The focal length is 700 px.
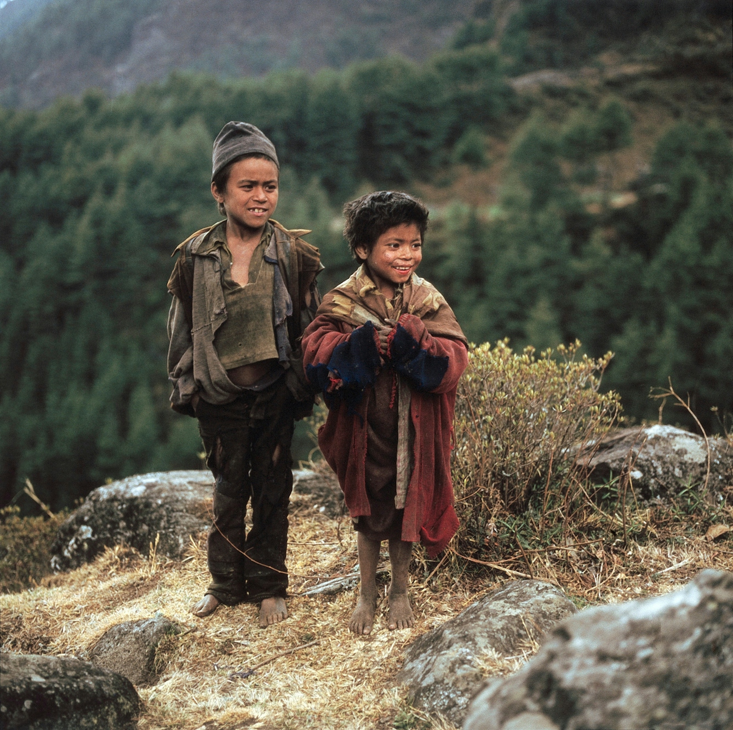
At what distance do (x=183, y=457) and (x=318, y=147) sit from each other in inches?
1661

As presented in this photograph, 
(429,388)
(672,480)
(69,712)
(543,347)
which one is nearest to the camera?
(69,712)

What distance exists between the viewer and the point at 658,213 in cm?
4656

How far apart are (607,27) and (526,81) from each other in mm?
9701

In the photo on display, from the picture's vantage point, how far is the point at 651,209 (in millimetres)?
47469

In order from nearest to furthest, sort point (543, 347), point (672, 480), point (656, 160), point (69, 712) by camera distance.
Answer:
point (69, 712) → point (672, 480) → point (543, 347) → point (656, 160)

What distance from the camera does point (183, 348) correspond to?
3.05 m

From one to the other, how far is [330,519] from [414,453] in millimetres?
1925

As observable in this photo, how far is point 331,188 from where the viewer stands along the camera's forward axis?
70.7m

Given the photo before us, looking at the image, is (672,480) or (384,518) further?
(672,480)

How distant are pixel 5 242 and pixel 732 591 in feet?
207

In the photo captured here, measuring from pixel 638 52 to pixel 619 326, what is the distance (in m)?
42.1

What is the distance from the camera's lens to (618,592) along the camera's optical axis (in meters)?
3.08

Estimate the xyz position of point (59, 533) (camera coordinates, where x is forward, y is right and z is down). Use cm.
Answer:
(498, -217, 119)

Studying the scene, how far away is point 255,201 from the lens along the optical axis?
290 cm

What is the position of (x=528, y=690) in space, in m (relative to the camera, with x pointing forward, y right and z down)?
(1.47, 0.34, 0.68)

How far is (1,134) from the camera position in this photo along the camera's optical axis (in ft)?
212

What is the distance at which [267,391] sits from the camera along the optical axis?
304 centimetres

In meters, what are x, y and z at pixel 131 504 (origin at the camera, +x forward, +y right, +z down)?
(4.65, -1.56, 0.92)

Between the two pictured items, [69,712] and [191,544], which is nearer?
[69,712]

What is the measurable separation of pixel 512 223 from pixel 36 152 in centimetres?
4585

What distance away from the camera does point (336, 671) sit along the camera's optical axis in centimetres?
267

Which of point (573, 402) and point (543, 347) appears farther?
point (543, 347)
